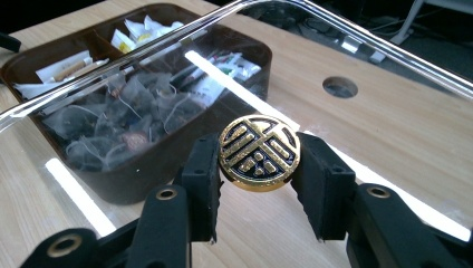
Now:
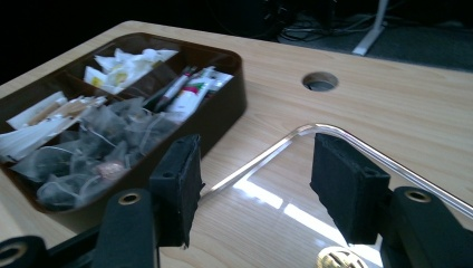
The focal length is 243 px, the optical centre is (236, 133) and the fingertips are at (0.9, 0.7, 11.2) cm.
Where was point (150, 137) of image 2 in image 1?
[173, 115]
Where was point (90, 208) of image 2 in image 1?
[115, 173]
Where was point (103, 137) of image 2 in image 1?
[130, 107]
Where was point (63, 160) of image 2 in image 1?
[88, 121]
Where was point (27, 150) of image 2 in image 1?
[55, 105]
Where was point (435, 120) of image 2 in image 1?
[442, 146]
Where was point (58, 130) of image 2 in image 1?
[86, 91]
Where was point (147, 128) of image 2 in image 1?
[173, 106]
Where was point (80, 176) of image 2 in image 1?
[106, 141]
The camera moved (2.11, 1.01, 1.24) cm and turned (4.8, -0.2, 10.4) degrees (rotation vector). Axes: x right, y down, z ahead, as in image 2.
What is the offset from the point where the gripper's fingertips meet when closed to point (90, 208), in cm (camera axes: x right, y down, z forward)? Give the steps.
Match in image 1: (115, 173)
Lens distortion: small
With the camera's turn undone = (115, 173) rotated by (-4.8, 0.2, -10.4) degrees = (125, 216)
Shift in x = 125 - 90 = 35 px
Pixels from centre = 125 - 236 = -111 px
Depth = (focal length · move right - pixels from centre · move ahead) / shift = (243 · 2.11 - (-111) · 1.24) / 35 = (512.73 - (-137.64)) / 35 = 650.37 / 35 = 18.6 cm
Right of the camera = (x - centre x) · depth / focal length = (90 - 236) · 18.6 / 243 = -11.2 cm
Down from the camera = (y - centre y) · depth / focal length = (208 - 133) · 18.6 / 243 = 5.7 cm
From the fingertips = (right, down, depth) - fingertips = (-11.2, 5.7, 18.6) - (0.9, 0.7, 11.2) = (-12.1, 5.0, 7.4) cm
Would the fingertips close on that exact spot? no
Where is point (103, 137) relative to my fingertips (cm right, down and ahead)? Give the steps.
Match in image 1: (130, 107)
Lens distortion: small
With the camera's turn undone = (130, 107) rotated by (-4.8, 0.2, -10.4) degrees = (130, 147)
Shift in x = 130 - 103 = 27 px
Pixels from centre = 130 - 236 = -106 px
Depth = (focal length · move right - pixels from centre · move ahead) / shift = (243 · 2.11 - (-106) · 1.24) / 27 = (512.73 - (-131.44)) / 27 = 644.17 / 27 = 23.9 cm
Right of the camera = (x - centre x) · depth / focal length = (103 - 236) · 23.9 / 243 = -13.1 cm
Down from the camera = (y - centre y) · depth / focal length = (137 - 133) · 23.9 / 243 = 0.4 cm
From the fingertips = (right, down, depth) - fingertips = (-13.1, 0.4, 23.9) - (0.9, 0.7, 11.2) = (-14.0, -0.3, 12.7) cm
Would the fingertips close on that exact spot? no
